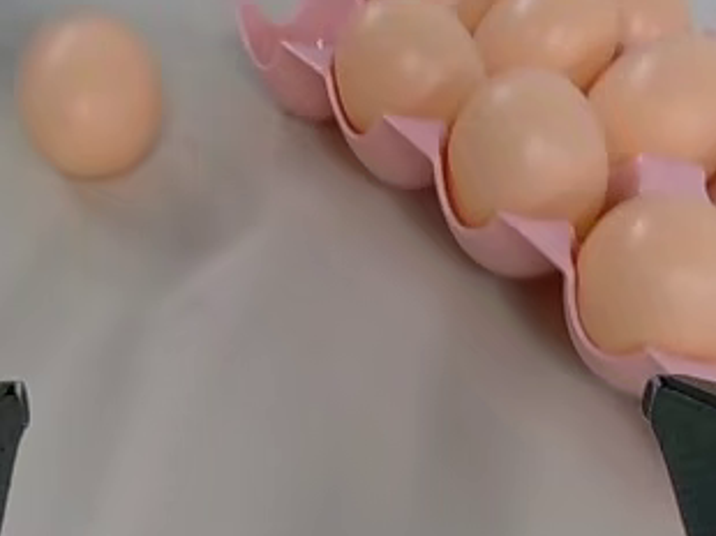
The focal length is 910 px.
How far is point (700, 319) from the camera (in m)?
0.180
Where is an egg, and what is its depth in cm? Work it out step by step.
Position in the image: (91, 91)
Endpoints: (90, 17), (90, 179)
Span in pixels = 179 - 17 = 162 px
Real span ≈ 4.2 cm
Distance = focal length × real span / span in pixels = 910 × 4.2 / 162 = 23.6 cm
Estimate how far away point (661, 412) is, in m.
0.104
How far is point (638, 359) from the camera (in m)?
0.186
